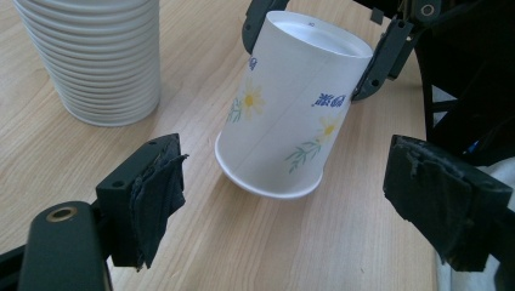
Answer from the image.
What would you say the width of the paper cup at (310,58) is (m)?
0.052 meters
